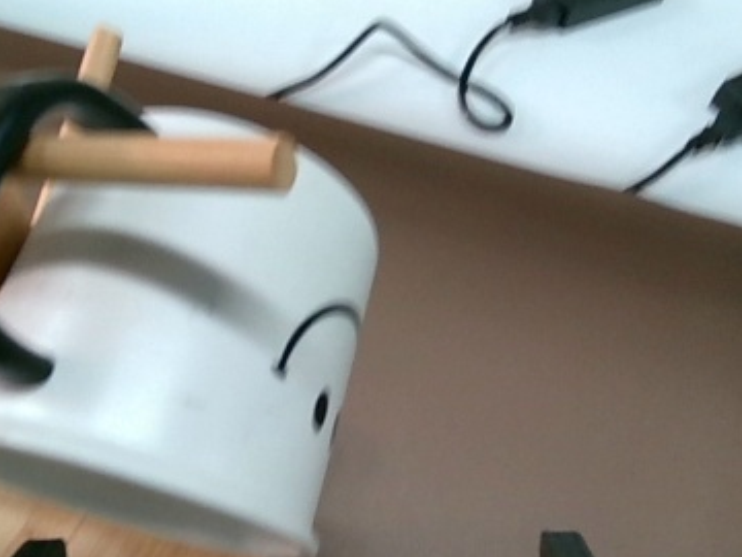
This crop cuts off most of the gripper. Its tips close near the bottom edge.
> How distant is the cup seen at (188,347) from the gripper fingertips? Reply in plain English.
Looks like 5.0 centimetres.
